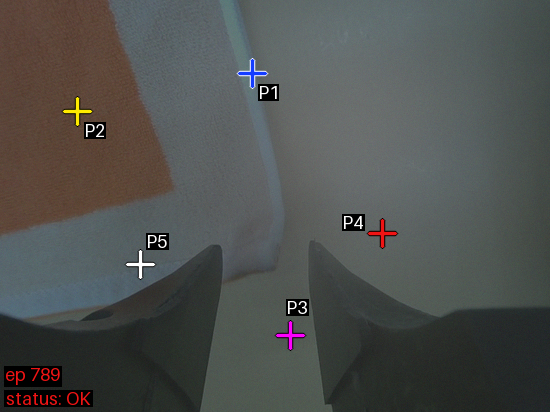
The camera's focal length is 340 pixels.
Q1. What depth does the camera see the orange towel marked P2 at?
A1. About 15.6 centimeters

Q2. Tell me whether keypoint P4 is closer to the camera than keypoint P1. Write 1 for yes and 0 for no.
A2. 0

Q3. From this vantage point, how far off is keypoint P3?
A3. About 20.2 centimeters

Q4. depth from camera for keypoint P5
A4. About 18.3 centimeters

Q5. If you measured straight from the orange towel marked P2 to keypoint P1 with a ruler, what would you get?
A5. About 8.3 centimeters

